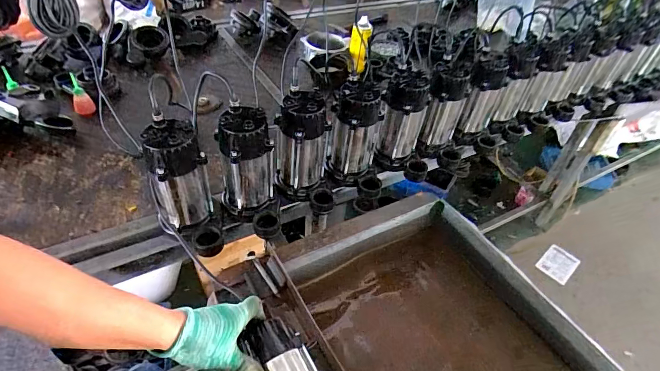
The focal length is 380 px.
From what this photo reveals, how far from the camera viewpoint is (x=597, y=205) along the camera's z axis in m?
2.105

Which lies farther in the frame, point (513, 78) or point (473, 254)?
point (513, 78)

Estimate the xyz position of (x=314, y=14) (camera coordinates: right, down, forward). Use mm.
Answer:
(-70, -779, 1735)

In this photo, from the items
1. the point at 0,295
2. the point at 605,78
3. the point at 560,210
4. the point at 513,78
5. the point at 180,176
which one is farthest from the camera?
the point at 560,210

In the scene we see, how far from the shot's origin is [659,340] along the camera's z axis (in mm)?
1593

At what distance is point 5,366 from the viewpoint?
0.268m

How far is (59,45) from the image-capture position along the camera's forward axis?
1.109 m

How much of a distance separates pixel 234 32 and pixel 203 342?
1266mm

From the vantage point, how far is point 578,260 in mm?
1793

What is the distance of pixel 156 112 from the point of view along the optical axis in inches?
25.17

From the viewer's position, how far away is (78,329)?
39.3 centimetres

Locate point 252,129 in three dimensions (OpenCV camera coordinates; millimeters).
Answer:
(-135, -98, 663)

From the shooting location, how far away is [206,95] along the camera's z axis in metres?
1.165

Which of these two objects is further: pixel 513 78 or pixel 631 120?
pixel 631 120

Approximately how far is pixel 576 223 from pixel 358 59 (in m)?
1.499

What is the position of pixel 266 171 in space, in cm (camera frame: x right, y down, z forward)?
(-12.6, -2.8, 75.2)

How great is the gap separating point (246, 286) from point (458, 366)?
1.594 feet

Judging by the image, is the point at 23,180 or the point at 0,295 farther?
the point at 23,180

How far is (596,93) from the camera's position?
1.294 meters

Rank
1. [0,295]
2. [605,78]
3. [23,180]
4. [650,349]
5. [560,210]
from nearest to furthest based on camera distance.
1. [0,295]
2. [23,180]
3. [605,78]
4. [650,349]
5. [560,210]

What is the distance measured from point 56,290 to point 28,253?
4.6cm

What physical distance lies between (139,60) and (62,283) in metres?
1.039

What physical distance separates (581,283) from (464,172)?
0.732m
